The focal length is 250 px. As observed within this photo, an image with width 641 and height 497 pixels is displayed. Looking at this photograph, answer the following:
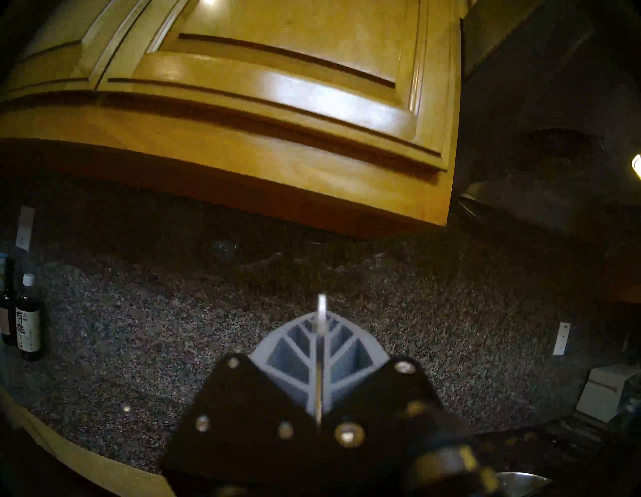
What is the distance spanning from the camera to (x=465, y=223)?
0.592 m

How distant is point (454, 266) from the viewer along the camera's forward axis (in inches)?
23.10

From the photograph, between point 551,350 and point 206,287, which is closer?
point 206,287

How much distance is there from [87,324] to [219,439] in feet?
2.186

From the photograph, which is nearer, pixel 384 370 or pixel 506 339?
pixel 384 370

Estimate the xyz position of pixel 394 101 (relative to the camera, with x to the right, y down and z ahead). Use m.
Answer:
(0.083, -0.164, 0.254)

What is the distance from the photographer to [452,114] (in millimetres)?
262

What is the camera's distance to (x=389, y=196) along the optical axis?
0.270 metres

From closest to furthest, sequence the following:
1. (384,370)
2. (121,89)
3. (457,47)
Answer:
(384,370)
(121,89)
(457,47)

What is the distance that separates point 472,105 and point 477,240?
1.213 feet

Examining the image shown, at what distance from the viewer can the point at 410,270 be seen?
0.569m

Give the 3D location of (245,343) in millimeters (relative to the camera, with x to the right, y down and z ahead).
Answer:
(-162, 206, 513)

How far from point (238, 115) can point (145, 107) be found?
4.32 inches

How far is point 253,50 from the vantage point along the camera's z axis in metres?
0.234

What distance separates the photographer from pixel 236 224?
515 millimetres

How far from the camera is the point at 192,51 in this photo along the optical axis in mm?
225

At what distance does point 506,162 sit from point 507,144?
0.060 meters
